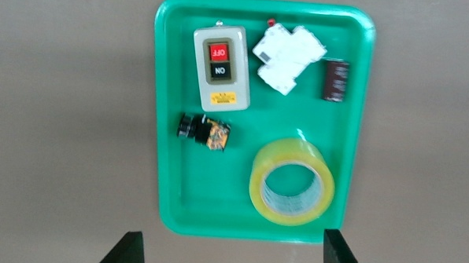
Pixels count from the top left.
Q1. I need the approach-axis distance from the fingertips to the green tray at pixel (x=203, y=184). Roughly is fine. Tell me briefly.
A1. Around 11 inches forward.

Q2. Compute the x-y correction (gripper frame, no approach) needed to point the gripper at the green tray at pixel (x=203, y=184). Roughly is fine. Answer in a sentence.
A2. You'd move 3 inches left and 2 inches down.

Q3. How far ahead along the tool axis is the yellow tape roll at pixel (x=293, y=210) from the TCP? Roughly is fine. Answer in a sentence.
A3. That'd be 10 inches.

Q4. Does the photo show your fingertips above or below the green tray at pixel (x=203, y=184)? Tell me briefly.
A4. In the photo, the fingertips are below the green tray at pixel (x=203, y=184).

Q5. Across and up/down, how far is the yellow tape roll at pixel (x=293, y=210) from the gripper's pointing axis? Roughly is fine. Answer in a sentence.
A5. Go 2 inches right and 3 inches down.

